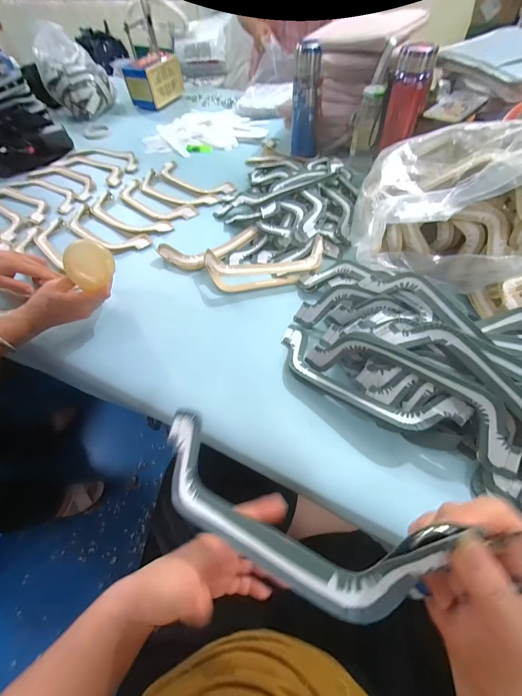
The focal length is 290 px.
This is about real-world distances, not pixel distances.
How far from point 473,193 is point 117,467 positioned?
3.920 ft

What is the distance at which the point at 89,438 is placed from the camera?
1.023 m

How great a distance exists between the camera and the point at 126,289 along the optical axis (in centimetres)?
54.7

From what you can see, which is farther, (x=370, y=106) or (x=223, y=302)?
(x=370, y=106)

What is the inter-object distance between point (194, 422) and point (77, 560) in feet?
3.313

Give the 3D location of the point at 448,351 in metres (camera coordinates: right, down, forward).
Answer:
(0.228, 0.004, 0.355)

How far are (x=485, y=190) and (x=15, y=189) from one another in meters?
1.057

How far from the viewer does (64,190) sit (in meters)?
0.776

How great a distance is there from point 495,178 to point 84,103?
4.318 ft

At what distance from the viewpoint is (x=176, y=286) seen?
22.01 inches

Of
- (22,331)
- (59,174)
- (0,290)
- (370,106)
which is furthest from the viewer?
(59,174)

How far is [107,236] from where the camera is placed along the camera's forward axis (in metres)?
0.646

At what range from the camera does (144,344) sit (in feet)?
1.589

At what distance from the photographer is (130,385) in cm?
45.4

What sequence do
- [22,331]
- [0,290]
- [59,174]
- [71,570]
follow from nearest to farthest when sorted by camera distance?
1. [22,331]
2. [0,290]
3. [59,174]
4. [71,570]

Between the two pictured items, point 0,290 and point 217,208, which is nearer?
point 0,290

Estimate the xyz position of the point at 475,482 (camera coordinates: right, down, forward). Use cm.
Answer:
(25.0, 15.7, 34.0)

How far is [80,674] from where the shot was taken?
0.236 m

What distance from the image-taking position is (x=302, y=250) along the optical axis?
55.2cm

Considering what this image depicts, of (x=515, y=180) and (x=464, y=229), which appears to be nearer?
(x=515, y=180)

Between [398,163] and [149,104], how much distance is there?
1.066m

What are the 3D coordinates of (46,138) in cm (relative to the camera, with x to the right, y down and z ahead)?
(-66.3, -64.8, 90.2)

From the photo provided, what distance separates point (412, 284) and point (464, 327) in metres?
0.087
